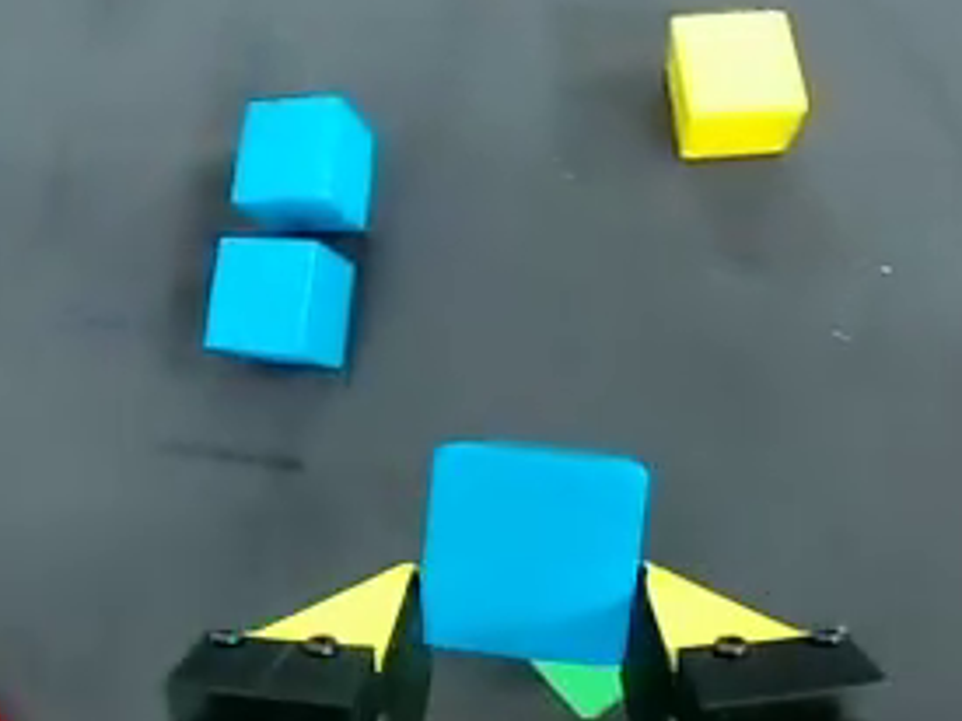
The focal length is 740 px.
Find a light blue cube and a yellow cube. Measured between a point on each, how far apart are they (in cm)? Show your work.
Light blue cube: pixel (274, 288), depth ≈ 18.2 cm
Yellow cube: pixel (736, 61), depth ≈ 17.6 cm
Offset in the image plane ≈ 13.2 cm
Depth offset = 18.2 - 17.6 = 0.6 cm
Distance = √(offset in the image plane² + depth offset²) = √(13.2² + 0.6²) = 13.2 cm
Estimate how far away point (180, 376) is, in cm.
21.3
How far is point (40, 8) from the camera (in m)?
0.26
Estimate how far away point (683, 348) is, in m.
0.20
